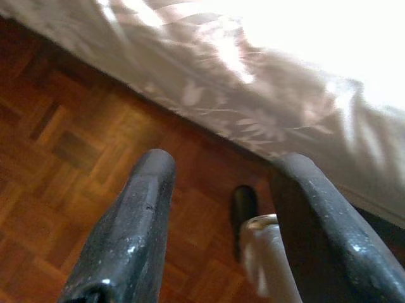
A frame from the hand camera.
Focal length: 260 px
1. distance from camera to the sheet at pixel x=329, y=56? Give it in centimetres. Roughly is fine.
27 cm, roughly.
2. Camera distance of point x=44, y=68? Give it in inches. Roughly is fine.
Estimated at 32 in.
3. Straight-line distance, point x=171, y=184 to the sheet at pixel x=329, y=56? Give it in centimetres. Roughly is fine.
My estimate is 26 cm.
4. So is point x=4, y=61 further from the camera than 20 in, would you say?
Yep.
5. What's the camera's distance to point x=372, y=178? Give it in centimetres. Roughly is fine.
30 cm, roughly.
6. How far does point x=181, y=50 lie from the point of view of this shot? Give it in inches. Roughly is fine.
It's roughly 12 in from the lens.
